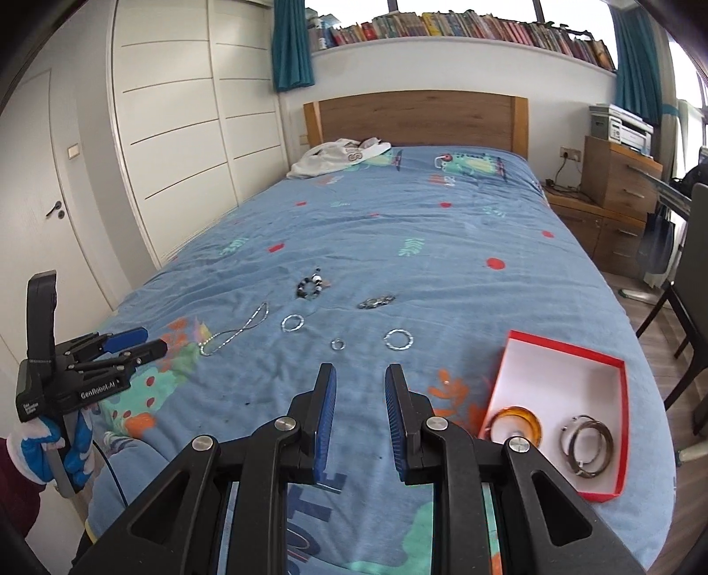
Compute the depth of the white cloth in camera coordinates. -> Maybe 146.5 cm.
